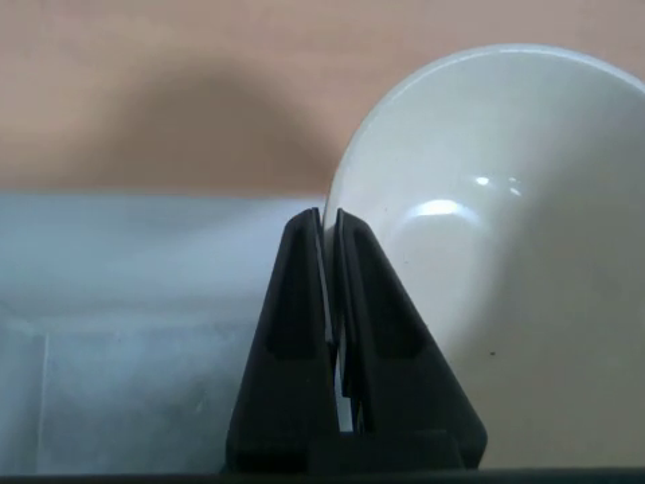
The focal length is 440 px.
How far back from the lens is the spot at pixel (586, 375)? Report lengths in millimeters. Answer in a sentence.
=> Relative to the camera, the spot at pixel (586, 375) sits at a depth of 160 millimeters.
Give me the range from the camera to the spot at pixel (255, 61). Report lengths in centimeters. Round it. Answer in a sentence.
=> The range from the camera to the spot at pixel (255, 61) is 23 centimeters.
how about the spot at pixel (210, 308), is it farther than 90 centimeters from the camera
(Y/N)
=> N
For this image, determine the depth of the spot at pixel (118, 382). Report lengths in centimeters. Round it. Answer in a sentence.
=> The spot at pixel (118, 382) sits 83 centimeters from the camera.
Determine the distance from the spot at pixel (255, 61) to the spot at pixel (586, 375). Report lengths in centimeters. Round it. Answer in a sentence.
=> The spot at pixel (255, 61) and the spot at pixel (586, 375) sit about 21 centimeters from each other.
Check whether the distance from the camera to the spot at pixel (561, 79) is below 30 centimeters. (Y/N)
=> Y
